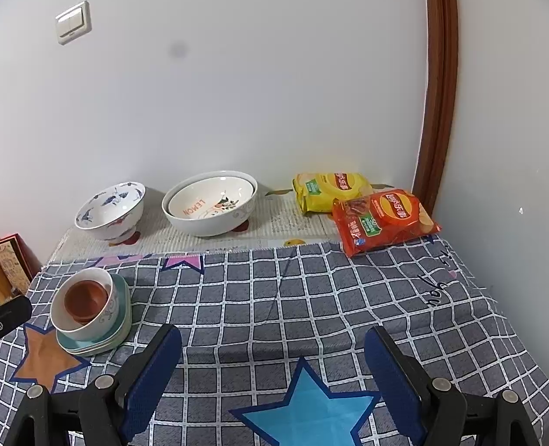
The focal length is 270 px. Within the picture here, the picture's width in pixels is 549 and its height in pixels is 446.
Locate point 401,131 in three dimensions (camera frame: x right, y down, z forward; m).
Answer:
(0.311, -0.236, 0.586)

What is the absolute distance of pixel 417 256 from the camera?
432 mm

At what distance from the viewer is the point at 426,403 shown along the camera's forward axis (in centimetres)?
5.7

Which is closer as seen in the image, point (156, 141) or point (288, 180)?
point (156, 141)

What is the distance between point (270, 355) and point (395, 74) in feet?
2.030

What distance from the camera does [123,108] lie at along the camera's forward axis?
0.491m

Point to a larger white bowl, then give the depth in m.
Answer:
[209, 208], 0.570 m

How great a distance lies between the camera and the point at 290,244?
1.527 feet

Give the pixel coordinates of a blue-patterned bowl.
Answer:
[111,213]

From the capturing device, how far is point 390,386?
7.6 cm

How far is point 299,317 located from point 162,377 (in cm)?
29.1

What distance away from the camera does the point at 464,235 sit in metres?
0.525

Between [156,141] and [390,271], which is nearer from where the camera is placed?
[390,271]

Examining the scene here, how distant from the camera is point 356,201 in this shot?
1.505ft

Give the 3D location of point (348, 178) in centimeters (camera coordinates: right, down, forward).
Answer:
(16.0, -9.8, 56.2)

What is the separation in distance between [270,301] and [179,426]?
214 millimetres

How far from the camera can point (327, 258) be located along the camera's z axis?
17.00 inches

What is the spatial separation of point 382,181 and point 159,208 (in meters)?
0.571

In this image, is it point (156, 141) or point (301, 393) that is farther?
point (156, 141)
